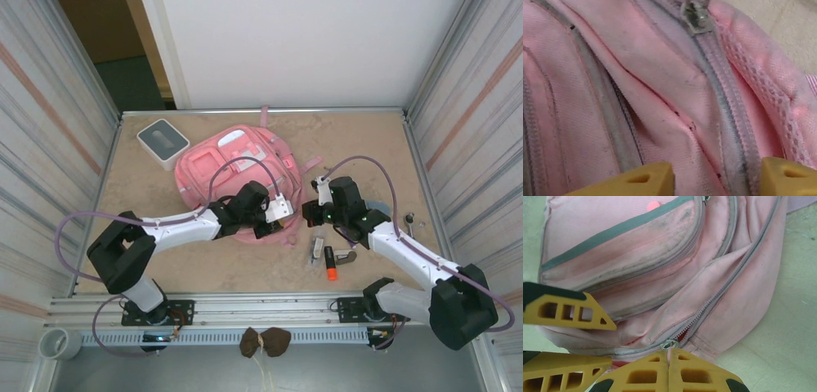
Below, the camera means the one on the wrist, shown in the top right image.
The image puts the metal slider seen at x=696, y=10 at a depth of 12 centimetres.
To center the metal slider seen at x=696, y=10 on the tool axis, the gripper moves 1 centimetre left and 3 centimetres up.
